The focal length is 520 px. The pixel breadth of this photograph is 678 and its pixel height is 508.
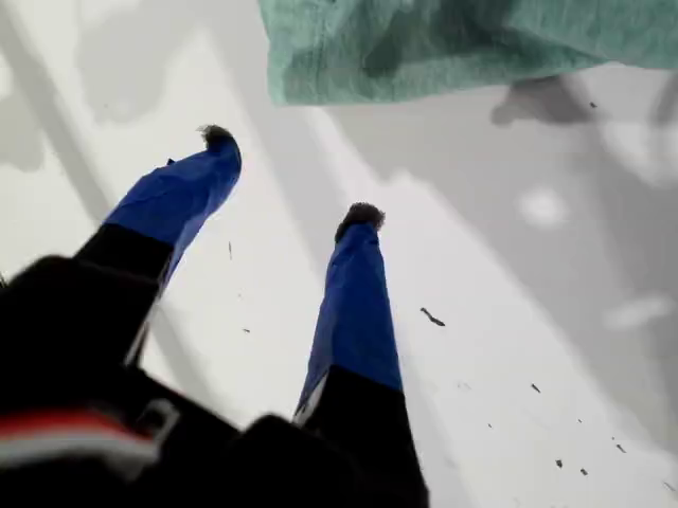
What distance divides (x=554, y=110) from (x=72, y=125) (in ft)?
0.89

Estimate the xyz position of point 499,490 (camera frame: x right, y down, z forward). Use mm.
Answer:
(74, 107, 237)

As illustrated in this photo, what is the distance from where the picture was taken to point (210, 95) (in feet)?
0.74

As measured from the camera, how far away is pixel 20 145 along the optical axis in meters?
0.35

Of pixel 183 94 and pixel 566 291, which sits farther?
pixel 183 94

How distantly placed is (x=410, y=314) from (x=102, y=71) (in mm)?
195

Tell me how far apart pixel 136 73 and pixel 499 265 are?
0.620 ft

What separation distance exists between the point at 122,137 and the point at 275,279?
0.12 m

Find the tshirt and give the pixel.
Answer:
[457, 49]

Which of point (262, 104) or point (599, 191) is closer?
point (599, 191)

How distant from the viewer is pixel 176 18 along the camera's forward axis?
0.22 m

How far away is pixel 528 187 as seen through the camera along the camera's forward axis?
159mm

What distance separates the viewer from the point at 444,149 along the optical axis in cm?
17.0

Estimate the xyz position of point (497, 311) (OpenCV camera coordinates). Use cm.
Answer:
(5.9, 2.1, 19.0)

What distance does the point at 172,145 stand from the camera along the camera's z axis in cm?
26.0

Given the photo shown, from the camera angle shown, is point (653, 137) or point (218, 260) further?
point (218, 260)

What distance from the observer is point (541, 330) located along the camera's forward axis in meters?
0.18

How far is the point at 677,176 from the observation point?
0.13m
